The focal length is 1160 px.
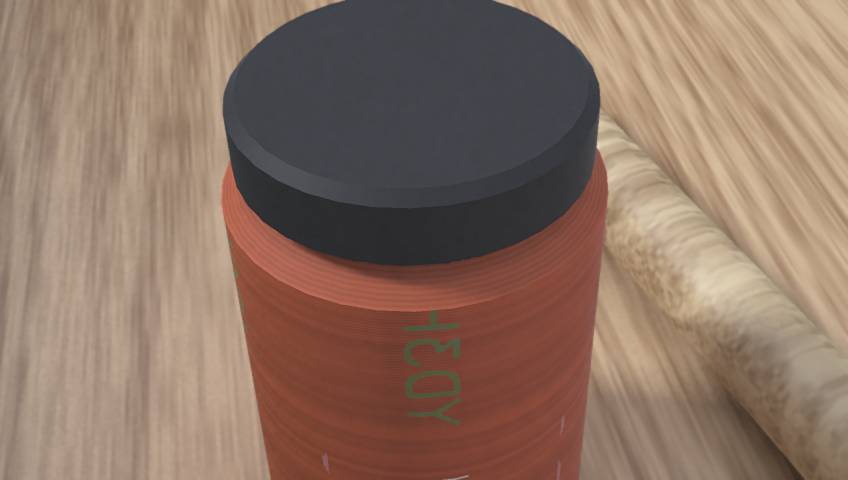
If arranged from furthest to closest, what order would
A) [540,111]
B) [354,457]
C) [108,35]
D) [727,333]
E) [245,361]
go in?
[108,35], [245,361], [727,333], [354,457], [540,111]

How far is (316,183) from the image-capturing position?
16.8 cm

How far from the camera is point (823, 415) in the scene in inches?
9.60

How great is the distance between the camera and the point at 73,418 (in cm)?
27.9

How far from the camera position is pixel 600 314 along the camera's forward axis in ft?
0.99

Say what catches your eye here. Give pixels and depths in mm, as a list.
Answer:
- jar (417, 240): 169 mm

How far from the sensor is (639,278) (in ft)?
0.97

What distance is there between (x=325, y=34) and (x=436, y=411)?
6.6 centimetres

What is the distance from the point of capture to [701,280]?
0.905ft

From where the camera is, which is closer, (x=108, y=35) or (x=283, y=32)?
(x=283, y=32)

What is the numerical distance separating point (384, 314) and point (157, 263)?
0.524ft

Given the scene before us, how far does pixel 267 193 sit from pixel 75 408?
0.13m

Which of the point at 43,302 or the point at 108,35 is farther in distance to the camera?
the point at 108,35

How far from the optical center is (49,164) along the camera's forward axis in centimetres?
35.6

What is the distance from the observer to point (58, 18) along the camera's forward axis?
0.42 metres

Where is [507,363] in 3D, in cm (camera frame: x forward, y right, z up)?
(18.7, 1.4, -2.0)

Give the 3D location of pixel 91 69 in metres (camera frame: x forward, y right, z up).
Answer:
(0.396, -0.114, 0.058)

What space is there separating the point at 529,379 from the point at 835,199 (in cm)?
17.7
